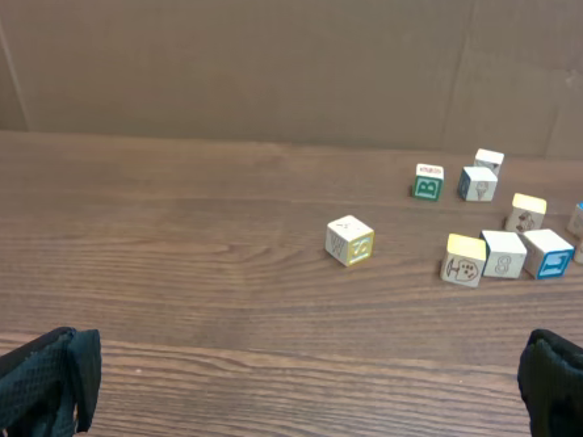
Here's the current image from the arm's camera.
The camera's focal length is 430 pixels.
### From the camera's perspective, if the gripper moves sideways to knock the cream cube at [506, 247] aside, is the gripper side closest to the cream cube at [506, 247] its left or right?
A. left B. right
B

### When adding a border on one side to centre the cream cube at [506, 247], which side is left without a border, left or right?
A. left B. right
A

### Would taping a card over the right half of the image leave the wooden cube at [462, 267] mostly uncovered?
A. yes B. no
B

